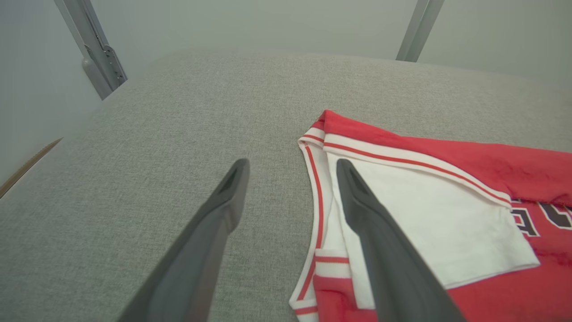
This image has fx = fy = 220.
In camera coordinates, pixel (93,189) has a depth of 7 in.
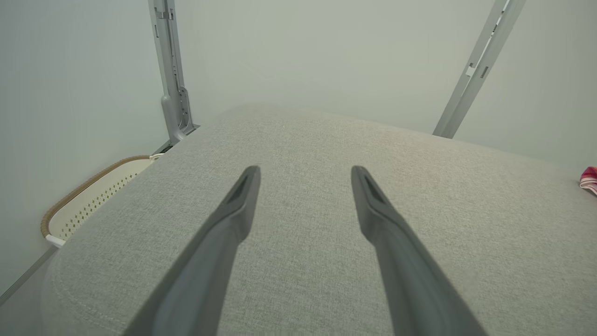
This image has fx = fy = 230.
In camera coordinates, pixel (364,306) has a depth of 8 in.
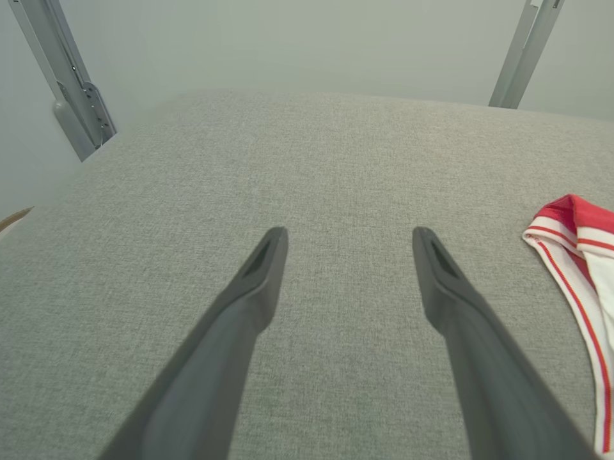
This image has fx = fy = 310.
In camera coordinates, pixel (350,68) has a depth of 26 in.
